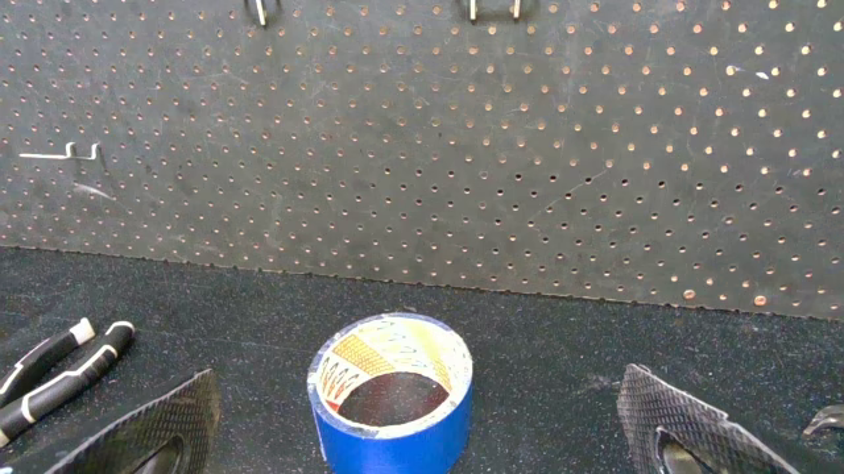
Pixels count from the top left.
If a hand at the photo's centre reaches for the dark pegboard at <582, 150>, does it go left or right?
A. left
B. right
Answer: B. right
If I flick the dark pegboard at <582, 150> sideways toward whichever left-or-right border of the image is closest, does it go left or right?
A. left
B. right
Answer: B. right
